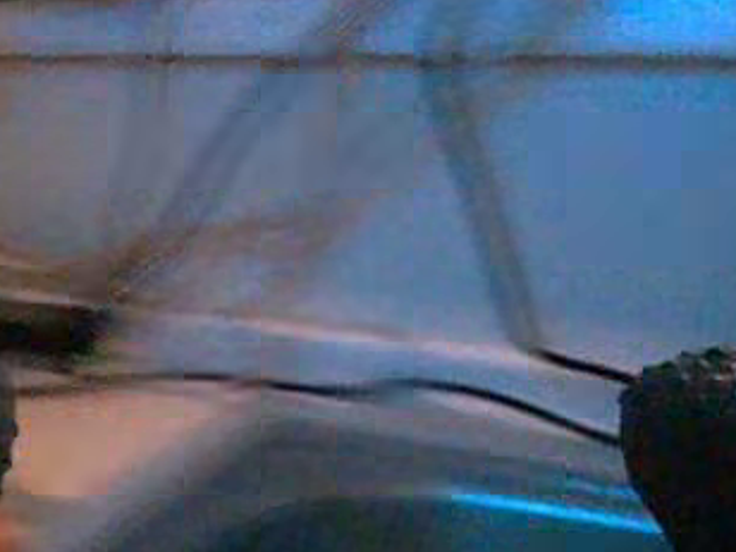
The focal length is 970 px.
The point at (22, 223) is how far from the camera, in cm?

65.2 centimeters

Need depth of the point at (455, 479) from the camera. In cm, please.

48.6 centimeters

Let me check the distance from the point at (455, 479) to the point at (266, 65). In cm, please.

25.8 centimeters

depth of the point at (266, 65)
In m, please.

0.559 meters

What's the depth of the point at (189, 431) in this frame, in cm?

52.1 centimeters

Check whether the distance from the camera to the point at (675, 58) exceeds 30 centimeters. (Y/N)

Y

